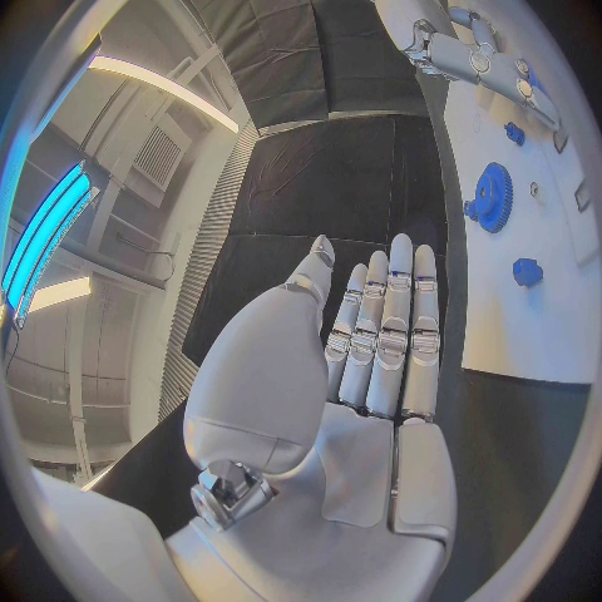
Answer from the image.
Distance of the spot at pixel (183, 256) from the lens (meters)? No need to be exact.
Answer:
1.37 m
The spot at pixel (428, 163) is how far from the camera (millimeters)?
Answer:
632 mm
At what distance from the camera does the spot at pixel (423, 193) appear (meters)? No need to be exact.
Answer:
0.64 m
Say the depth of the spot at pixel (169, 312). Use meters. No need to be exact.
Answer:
1.33 m
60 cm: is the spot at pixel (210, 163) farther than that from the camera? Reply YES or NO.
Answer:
YES
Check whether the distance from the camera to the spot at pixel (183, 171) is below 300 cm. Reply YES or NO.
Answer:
YES
